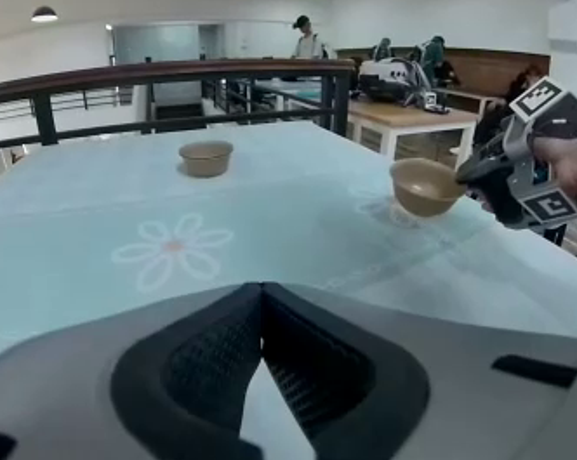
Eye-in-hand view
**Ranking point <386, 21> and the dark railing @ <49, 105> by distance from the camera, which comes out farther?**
Point <386, 21> is further away.

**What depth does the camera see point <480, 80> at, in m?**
Around 3.318 meters.

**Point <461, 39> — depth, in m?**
About 3.244 meters from the camera.

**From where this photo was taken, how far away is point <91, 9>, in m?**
About 3.216 meters from the camera.

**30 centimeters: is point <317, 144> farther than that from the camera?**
yes

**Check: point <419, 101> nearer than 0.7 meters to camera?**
no

